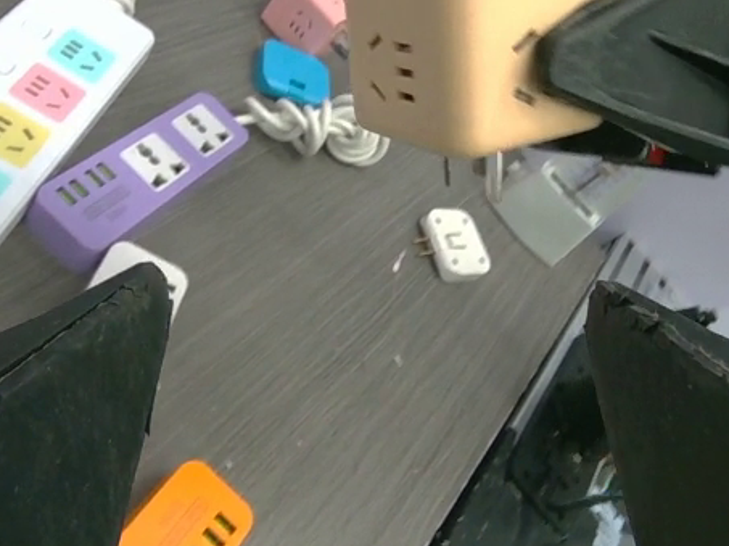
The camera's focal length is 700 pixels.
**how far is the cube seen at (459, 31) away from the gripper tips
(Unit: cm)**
Approximately 6.2 cm.

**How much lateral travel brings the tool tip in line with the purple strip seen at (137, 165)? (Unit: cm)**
Left by 15.5 cm.

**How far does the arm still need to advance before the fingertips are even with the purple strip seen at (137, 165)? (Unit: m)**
Approximately 0.217 m.

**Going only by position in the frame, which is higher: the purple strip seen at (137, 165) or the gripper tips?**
The purple strip seen at (137, 165).

